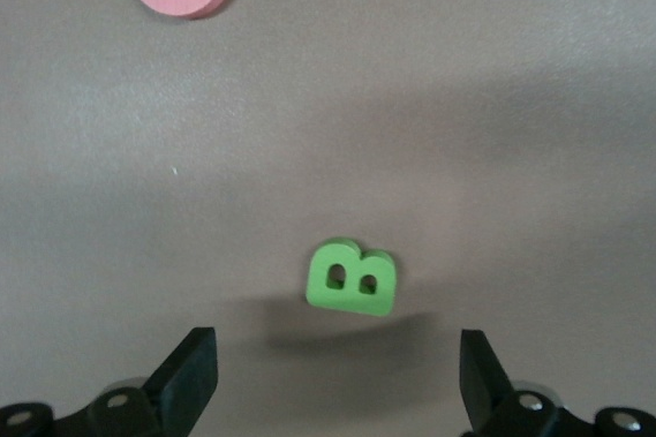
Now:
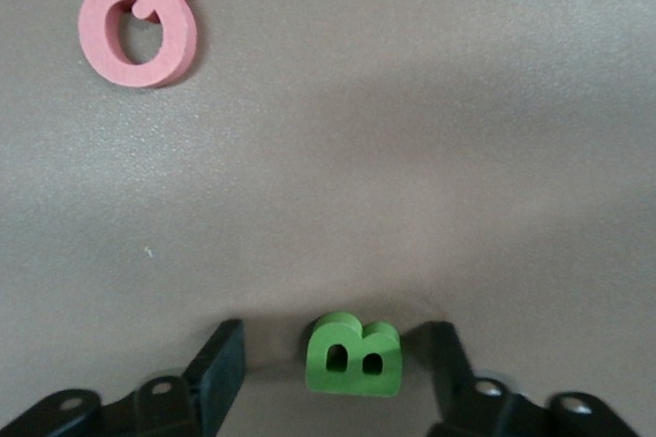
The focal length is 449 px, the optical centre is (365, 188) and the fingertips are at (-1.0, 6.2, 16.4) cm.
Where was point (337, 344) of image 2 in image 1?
[337, 264]
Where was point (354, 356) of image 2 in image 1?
[352, 276]
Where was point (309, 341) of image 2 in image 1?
[312, 259]
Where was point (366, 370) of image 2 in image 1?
[361, 290]
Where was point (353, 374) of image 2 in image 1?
[350, 292]
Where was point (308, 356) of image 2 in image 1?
[310, 273]
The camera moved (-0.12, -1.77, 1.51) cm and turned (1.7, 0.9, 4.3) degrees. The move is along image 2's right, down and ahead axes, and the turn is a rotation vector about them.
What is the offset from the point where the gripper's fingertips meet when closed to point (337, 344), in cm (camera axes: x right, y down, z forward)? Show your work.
Match in image 1: (337, 264)
Lens distortion: small
Without the rotation = (337, 264) rotated by (-1.7, -0.9, -4.3) degrees = (336, 280)
Shift in y = 280 - 344 = -64 px
Pixels from centre = 280 - 188 = 92 px
Depth = (focal length * move down - pixels from centre * move ahead) / shift = (449 * (-1.77) - 92 * 1.51) / (-64) = (-794.73 - 138.92) / (-64) = -933.65 / (-64) = 14.6 cm
Right of the camera = (x - centre x) * depth / focal length = (337 - 365) * 14.6 / 449 = -0.9 cm
Down from the camera = (y - centre y) * depth / focal length = (344 - 188) * 14.6 / 449 = 5.1 cm
Offset = (right, down, depth) - fingertips = (-0.9, 5.1, 14.6) - (-1.0, 6.2, 16.4) = (0.1, -1.1, -1.8) cm
Between the fingers? maybe
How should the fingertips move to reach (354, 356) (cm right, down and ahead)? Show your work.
Match in image 1: (352, 276)
Lens distortion: small
Without the rotation = (352, 276) rotated by (-1.7, -0.9, -4.3) degrees = (352, 291)
Shift in y = 291 - 356 = -65 px
Pixels from centre = 291 - 188 = 103 px
Depth = (focal length * move down - pixels from centre * move ahead) / shift = (449 * (-1.77) - 103 * 1.51) / (-65) = (-794.73 - 155.53) / (-65) = -950.26 / (-65) = 14.6 cm
Right of the camera = (x - centre x) * depth / focal length = (354 - 365) * 14.6 / 449 = -0.4 cm
Down from the camera = (y - centre y) * depth / focal length = (356 - 188) * 14.6 / 449 = 5.5 cm
Offset = (right, down, depth) - fingertips = (-0.4, 5.5, 14.6) - (-1.0, 6.2, 16.4) = (0.6, -0.7, -1.8) cm
Between the fingers? yes
